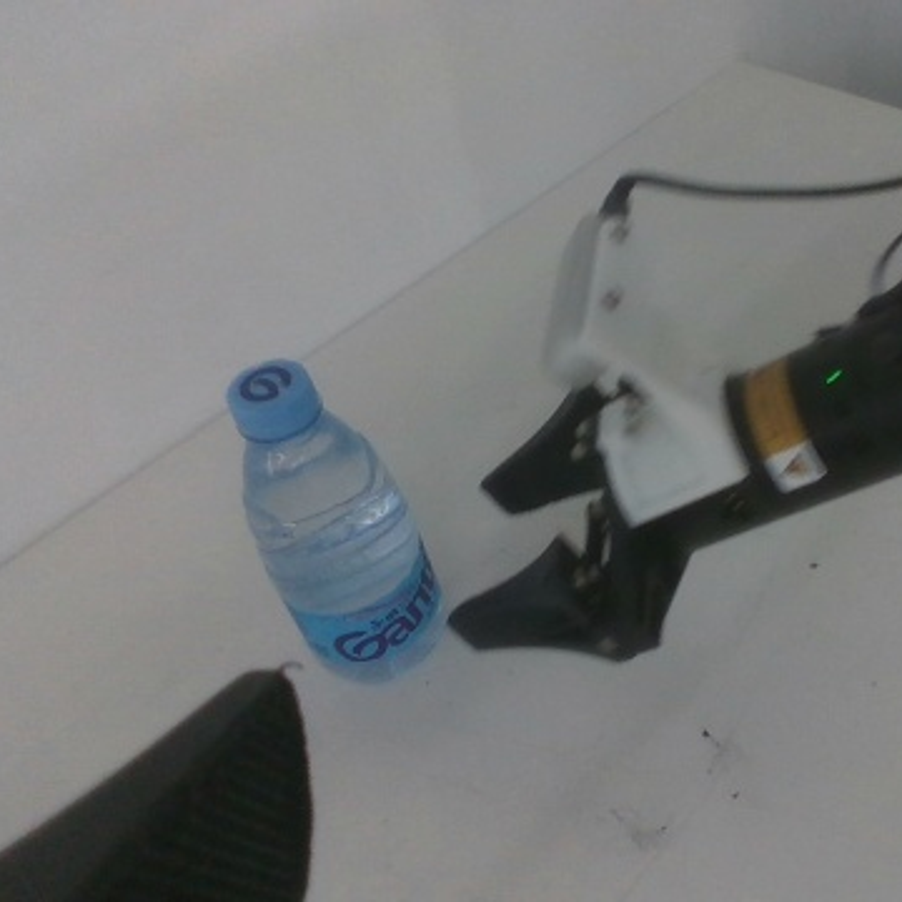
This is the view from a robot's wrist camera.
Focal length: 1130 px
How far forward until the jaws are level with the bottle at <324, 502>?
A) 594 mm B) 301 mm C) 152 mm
B)
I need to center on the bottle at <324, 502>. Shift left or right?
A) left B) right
A)
